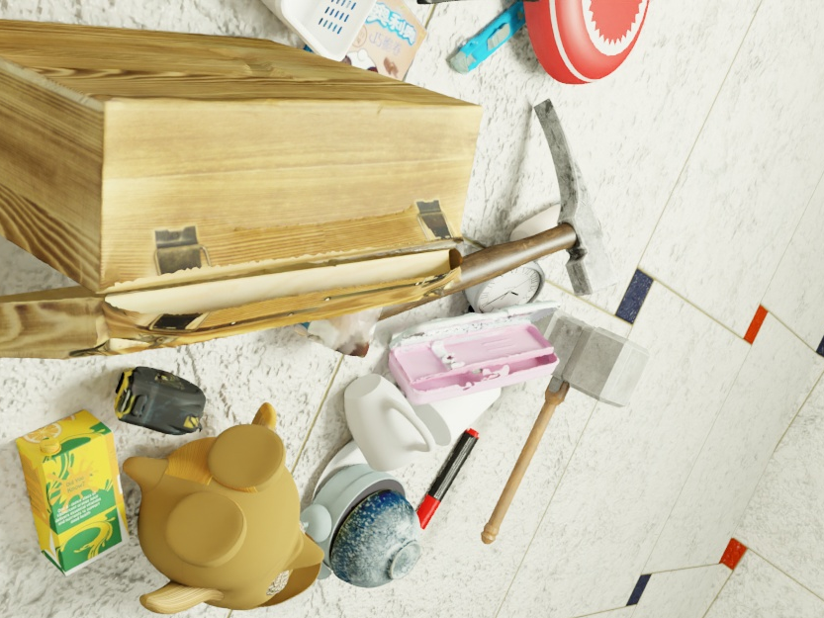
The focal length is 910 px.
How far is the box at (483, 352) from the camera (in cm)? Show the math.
Edge pixels: (390, 373), (549, 342)
True size across the line of sight ≈ 18.0 cm
Apparent size = √((549 - 390)² + (373 - 342)²) = 162 px
Depth = focal length × true size / apparent size = 910 × 18.0 / 162 = 101.1 cm
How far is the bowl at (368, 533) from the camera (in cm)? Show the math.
Edge pixels: (378, 490), (378, 587)
True size across the line of sight ≈ 10.5 cm
Apparent size = 587 - 490 = 97 px
Depth = focal length × true size / apparent size = 910 × 10.5 / 97 = 98.5 cm
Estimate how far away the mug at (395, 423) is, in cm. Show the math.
Edge pixels: (357, 378), (409, 463)
True size across the line of sight ≈ 10.6 cm
Apparent size = √((409 - 357)² + (463 - 378)²) = 100 px
Depth = focal length × true size / apparent size = 910 × 10.6 / 100 = 96.5 cm
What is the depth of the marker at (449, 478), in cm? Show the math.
Edge pixels: (474, 429), (419, 522)
True size across the line of sight ≈ 14.2 cm
Apparent size = √((474 - 419)² + (522 - 429)²) = 108 px
Depth = focal length × true size / apparent size = 910 × 14.2 / 108 = 119.6 cm
